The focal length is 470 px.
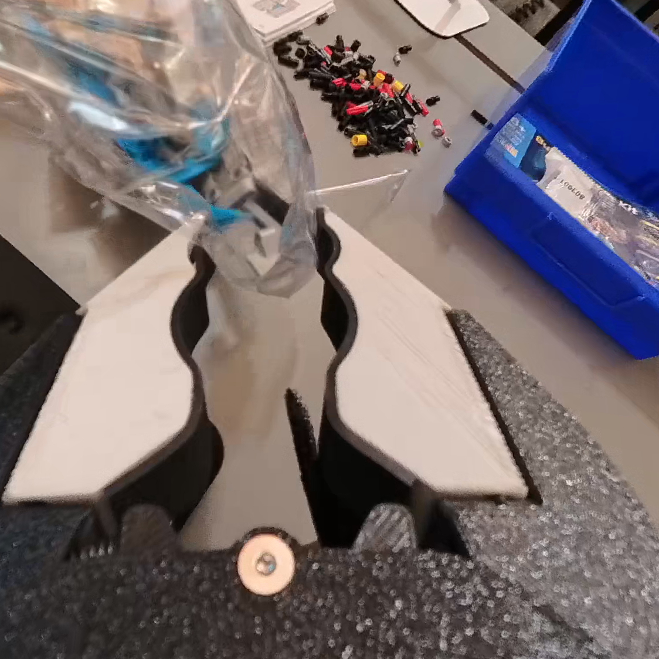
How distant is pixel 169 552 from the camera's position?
0.058 metres

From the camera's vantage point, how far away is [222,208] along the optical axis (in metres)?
0.085

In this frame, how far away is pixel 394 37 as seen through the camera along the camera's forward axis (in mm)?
424

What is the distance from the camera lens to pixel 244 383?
21.1 cm

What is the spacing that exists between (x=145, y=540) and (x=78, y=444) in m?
0.019

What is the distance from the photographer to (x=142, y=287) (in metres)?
0.095

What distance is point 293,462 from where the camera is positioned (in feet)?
0.687

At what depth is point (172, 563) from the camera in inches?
2.13

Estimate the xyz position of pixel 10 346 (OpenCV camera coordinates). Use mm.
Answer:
(-108, 5, 149)

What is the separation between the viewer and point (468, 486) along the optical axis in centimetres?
7.0

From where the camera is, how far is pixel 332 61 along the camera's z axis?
345 millimetres

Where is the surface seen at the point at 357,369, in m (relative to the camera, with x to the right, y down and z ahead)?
(0.004, 0.006, 0.084)

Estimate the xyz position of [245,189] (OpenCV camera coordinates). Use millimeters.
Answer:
(-16, -26, 84)
